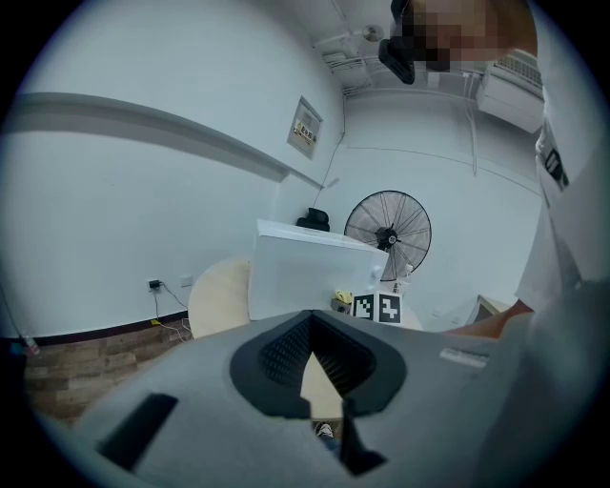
- How far is pixel <296, 293> located from the microwave at <314, 271>?
- Approximately 7.8 centimeters
- Distance from camera: which is greater, pixel <425, 209> or the microwave at <314, 271>?
- Pixel <425, 209>
- Quick one: depth of pixel <263, 206>?
- Approximately 136.0 centimeters
- Which one is closer up, pixel <233, 275> or pixel <396, 319>?
- Pixel <396, 319>
- Where along the depth axis is pixel <407, 121>, counting from the camera?
- Approximately 127.9 centimeters
